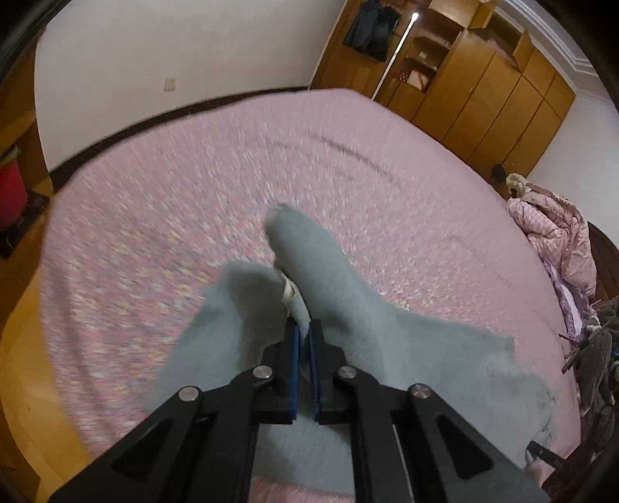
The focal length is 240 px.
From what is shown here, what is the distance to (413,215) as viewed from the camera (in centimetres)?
35.4

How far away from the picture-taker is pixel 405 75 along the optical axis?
2.16 m

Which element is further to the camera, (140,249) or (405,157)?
(405,157)

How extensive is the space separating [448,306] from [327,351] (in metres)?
0.23

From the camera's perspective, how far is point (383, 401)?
63 millimetres

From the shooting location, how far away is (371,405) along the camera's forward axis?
0.06 metres

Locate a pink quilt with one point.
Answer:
[553,232]

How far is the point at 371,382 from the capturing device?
0.07 metres

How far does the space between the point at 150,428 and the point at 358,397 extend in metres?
0.07

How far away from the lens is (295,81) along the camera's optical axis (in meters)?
2.44

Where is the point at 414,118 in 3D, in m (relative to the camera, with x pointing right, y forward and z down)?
(1.480, 2.426, -1.885)

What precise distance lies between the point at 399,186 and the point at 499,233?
492 mm

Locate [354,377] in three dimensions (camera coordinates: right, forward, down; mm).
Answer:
(19, 76, 40)

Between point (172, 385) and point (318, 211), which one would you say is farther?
point (318, 211)

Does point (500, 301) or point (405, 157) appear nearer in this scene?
point (500, 301)

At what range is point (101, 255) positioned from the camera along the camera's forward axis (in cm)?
15.0

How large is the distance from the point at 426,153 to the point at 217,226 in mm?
872

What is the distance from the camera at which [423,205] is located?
400 millimetres
